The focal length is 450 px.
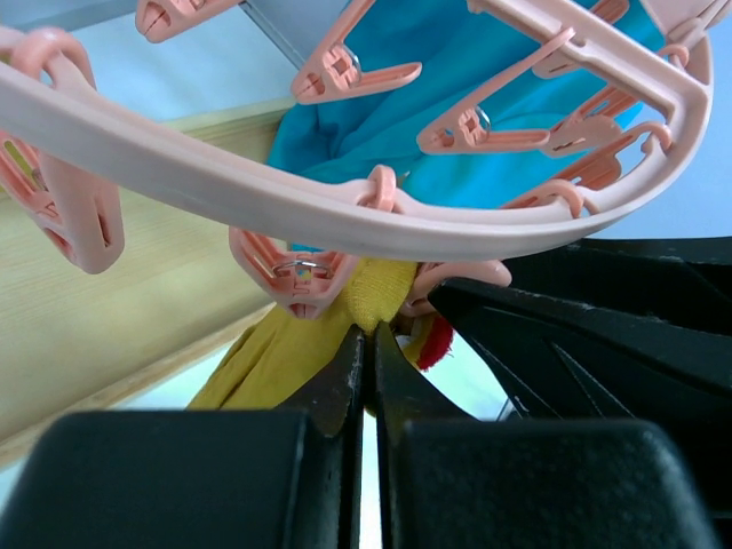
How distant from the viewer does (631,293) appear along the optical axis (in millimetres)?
130

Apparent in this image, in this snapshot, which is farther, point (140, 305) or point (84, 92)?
point (140, 305)

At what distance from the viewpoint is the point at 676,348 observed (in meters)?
0.099

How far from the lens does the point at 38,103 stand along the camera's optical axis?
6.3 centimetres

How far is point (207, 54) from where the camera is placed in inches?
22.82

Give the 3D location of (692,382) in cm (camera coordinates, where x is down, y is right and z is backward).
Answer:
(2.3, 6.8, -9.4)

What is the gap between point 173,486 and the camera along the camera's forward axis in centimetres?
3.1

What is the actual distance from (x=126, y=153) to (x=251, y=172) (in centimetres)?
1.9

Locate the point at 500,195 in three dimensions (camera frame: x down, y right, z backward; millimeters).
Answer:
(-73, 115, -402)

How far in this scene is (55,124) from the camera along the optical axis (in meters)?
0.065

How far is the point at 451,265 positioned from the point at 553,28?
3.63 inches

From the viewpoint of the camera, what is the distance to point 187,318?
17.75 inches

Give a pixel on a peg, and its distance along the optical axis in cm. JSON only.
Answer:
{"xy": [300, 275], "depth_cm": 12.3}

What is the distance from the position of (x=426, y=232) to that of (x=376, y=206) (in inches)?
0.45

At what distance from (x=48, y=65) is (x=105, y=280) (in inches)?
16.27

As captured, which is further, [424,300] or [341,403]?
[424,300]

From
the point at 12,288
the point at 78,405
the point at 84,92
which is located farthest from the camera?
the point at 12,288

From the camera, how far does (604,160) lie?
164 millimetres

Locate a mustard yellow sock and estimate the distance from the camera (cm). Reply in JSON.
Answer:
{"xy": [372, 295], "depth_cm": 14.0}
